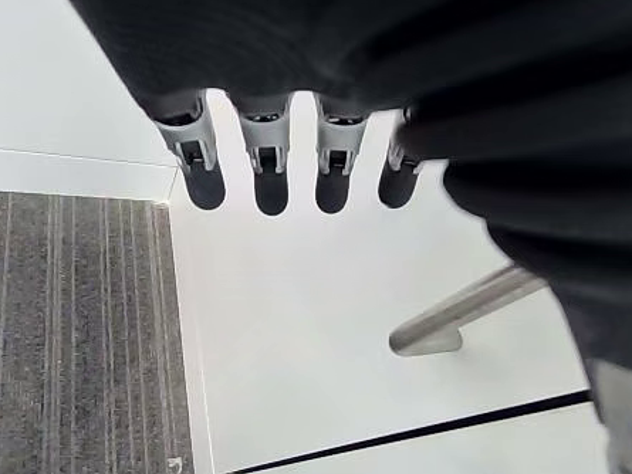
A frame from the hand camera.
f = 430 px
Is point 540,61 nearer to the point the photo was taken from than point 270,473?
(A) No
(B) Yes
B

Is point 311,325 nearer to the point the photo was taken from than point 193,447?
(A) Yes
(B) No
A

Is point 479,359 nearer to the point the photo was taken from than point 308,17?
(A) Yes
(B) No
B

